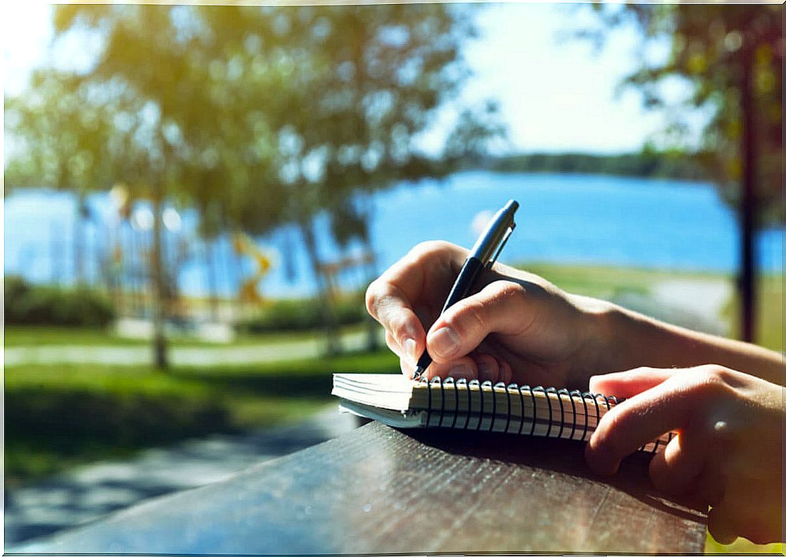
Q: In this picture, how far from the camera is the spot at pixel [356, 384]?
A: 79.6cm.
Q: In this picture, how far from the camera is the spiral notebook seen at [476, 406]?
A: 75.6cm.
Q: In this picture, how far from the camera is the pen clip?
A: 84.6cm.
